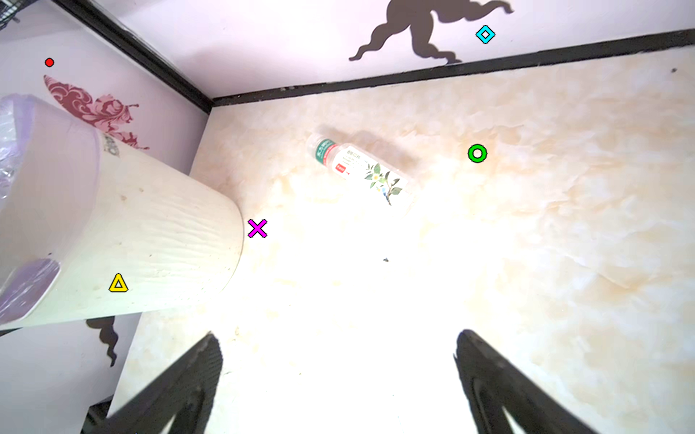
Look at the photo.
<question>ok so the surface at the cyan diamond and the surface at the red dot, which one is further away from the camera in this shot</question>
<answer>the surface at the red dot</answer>
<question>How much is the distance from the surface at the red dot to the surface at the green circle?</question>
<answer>roughly 0.760m</answer>
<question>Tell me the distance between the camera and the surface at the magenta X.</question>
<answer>roughly 0.479m</answer>
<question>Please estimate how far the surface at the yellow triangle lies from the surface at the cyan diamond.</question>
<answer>roughly 0.611m</answer>
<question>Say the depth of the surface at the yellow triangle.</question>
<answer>roughly 0.307m</answer>
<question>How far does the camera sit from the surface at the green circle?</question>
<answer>roughly 0.348m</answer>
